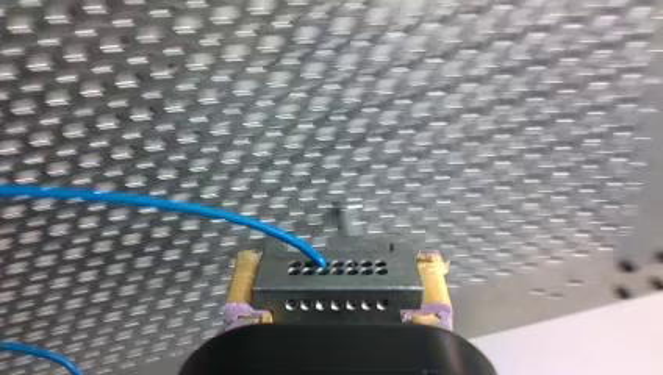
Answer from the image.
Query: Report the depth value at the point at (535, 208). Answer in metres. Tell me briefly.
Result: Relative to the camera, the point at (535, 208) sits at a depth of 0.333 m.
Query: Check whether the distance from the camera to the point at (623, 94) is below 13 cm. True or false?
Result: false
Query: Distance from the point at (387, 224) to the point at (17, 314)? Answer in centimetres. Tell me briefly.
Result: The straight-line distance between the point at (17, 314) and the point at (387, 224) is 27.1 cm.
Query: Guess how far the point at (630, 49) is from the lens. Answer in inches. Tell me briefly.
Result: The z-distance from the camera to the point at (630, 49) is 11.0 in.
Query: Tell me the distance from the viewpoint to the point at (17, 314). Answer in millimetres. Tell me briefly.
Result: The range from the camera to the point at (17, 314) is 337 mm.
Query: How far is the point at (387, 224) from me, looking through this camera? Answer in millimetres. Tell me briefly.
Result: From where the picture was taken, the point at (387, 224) is about 327 mm away.
